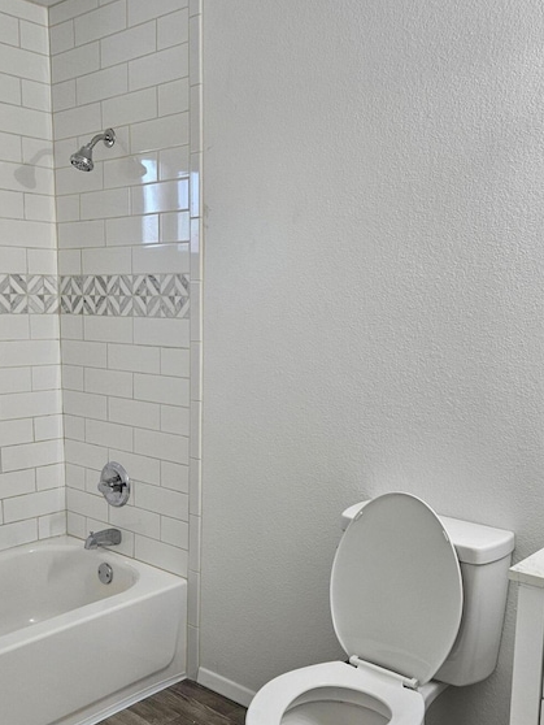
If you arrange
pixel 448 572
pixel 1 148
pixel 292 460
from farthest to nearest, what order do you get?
pixel 1 148 > pixel 292 460 > pixel 448 572

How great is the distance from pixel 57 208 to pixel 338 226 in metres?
1.43

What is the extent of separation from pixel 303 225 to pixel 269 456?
0.75 metres

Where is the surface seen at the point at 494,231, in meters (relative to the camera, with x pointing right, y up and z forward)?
(0.56, 0.33, 2.01)

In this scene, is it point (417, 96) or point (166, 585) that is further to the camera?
point (166, 585)

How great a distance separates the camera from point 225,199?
2593 mm

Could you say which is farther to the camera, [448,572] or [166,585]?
[166,585]

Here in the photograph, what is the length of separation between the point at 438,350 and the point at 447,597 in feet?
2.14

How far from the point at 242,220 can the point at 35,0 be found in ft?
4.54

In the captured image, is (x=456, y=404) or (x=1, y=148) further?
(x=1, y=148)

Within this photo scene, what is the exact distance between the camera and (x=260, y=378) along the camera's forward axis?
2.53 m

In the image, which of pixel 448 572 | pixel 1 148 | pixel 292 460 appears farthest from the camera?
pixel 1 148

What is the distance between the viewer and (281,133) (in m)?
2.43

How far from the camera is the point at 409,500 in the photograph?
1.98 meters

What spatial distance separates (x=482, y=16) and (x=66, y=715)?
7.83 feet

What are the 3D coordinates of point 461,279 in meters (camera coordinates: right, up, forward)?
(0.50, 0.21, 2.07)

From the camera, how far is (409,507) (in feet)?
6.51

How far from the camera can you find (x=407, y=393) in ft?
7.16

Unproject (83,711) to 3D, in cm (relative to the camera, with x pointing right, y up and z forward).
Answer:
(-64, -118, 249)

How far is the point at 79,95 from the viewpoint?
9.99 ft

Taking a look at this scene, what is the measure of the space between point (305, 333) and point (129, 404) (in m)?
0.90

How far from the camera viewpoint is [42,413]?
318 centimetres

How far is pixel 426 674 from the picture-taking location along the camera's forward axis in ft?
6.32
